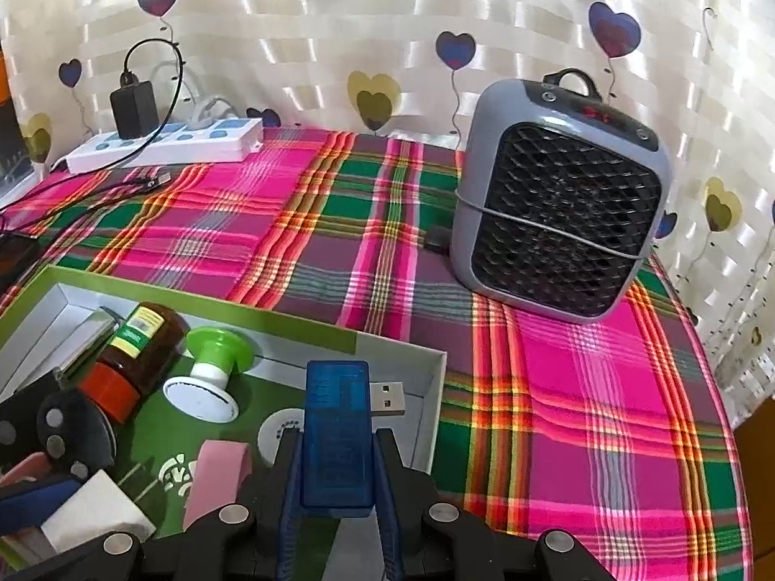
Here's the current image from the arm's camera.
<question>Is the blue USB stick at pixel (337, 450)'s width under 10 mm?
a: No b: Yes</question>
<answer>a</answer>
<question>Which is further into the scene, the grey heater at pixel (565, 181) or the white power strip at pixel (230, 138)?
a: the grey heater b: the white power strip</question>
<answer>b</answer>
